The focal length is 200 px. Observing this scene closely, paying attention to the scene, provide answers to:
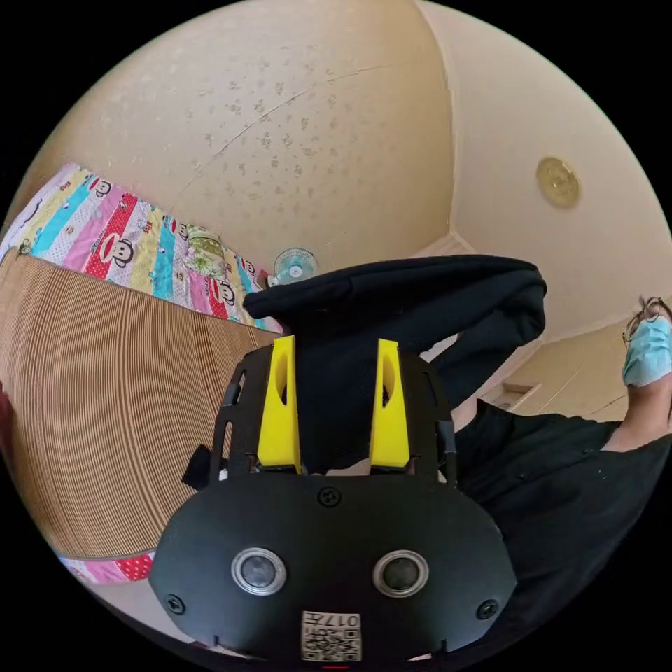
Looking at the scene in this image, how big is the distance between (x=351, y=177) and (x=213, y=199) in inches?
48.94

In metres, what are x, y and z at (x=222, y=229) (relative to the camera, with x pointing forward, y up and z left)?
(1.296, 0.943, 0.977)

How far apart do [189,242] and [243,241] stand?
0.582 metres

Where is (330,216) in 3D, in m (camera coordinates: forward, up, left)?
(1.775, 1.303, 0.108)

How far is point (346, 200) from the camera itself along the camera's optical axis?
66.63 inches

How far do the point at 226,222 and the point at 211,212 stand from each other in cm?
16.6

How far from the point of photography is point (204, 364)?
25.96 inches

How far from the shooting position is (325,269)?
238.7 centimetres

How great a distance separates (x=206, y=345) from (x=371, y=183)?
6.845 feet

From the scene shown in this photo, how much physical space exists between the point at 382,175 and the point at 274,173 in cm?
113.7

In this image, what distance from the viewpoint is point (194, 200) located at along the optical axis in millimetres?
946

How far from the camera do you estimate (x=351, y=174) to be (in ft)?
4.751

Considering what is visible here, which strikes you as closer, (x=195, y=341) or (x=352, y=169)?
(x=195, y=341)

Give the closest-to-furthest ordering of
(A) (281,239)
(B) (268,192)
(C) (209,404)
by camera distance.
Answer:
(C) (209,404), (B) (268,192), (A) (281,239)

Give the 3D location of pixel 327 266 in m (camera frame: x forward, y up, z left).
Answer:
(2.395, 0.986, 0.160)

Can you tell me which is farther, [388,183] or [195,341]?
[388,183]

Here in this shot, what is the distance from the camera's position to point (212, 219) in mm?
1162

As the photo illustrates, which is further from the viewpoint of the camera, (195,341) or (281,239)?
(281,239)

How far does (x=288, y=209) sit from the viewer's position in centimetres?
148.7

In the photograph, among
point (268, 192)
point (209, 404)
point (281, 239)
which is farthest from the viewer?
point (281, 239)

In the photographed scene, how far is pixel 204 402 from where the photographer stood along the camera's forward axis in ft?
1.826

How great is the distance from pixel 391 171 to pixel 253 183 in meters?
1.419

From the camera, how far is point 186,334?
65.7cm
